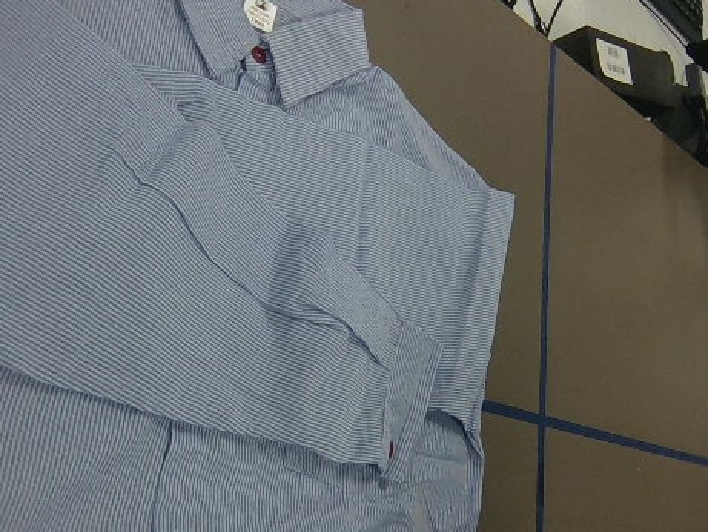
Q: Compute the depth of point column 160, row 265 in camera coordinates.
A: Roughly 41.6 centimeters from the viewpoint.
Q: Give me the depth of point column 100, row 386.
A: Its depth is about 37.9 centimeters.
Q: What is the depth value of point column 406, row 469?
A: 51.7 centimeters or so.
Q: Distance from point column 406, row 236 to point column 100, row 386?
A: ~27.7 centimeters
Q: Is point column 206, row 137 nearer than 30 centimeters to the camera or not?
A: Nope.
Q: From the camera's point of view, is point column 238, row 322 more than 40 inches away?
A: Nope.
